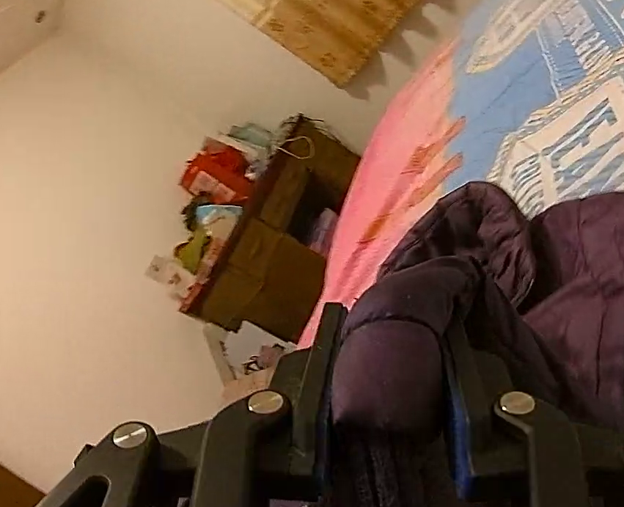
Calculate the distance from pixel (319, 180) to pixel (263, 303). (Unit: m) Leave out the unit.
0.754

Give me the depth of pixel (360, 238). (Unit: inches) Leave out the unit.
35.5

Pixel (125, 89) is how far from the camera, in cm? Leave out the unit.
268.5

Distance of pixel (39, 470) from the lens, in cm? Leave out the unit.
151.7

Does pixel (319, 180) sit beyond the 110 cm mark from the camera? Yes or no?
yes

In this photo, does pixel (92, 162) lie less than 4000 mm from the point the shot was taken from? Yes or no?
yes

